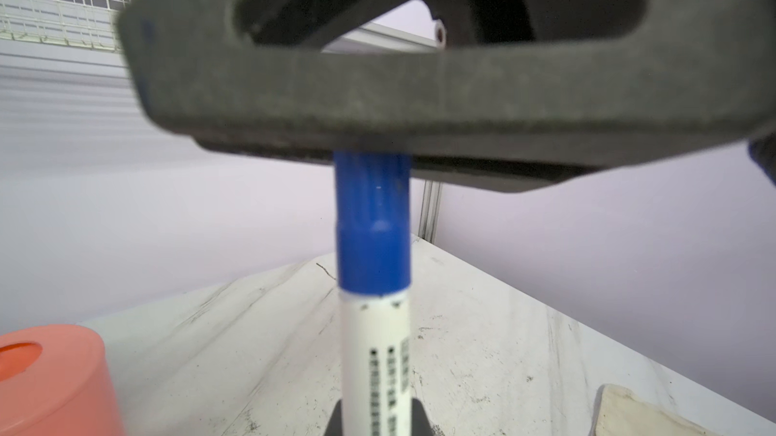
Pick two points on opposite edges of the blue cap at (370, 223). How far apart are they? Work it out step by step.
Actual size: about 1.2 cm
Endpoints: (336, 223), (409, 223)
Size in the image = 409 - 336 = 73 px
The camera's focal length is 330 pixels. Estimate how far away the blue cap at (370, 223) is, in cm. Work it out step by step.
Depth = focal length * actual size / size in the image = 330 * 1.2 / 73 = 5.4 cm
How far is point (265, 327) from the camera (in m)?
0.447
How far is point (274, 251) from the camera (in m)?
0.574
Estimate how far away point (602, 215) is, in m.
0.545
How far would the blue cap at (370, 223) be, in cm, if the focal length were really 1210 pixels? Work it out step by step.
Depth = focal length * actual size / size in the image = 1210 * 1.2 / 73 = 19.9 cm
